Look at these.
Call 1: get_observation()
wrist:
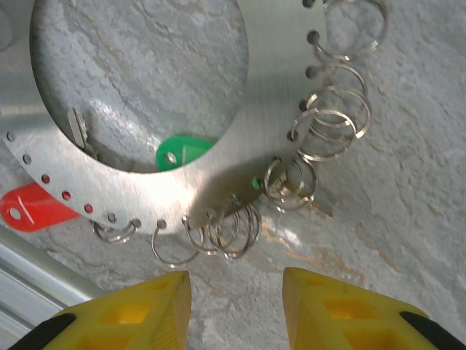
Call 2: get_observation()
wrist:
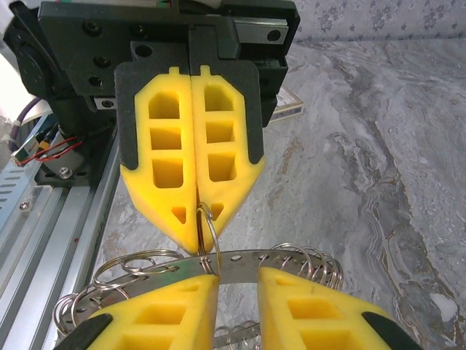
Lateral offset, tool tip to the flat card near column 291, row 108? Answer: 3.1 inches to the right
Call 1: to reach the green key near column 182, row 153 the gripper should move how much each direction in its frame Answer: 0.9 inches to the left, 1.2 inches up, 1.6 inches forward
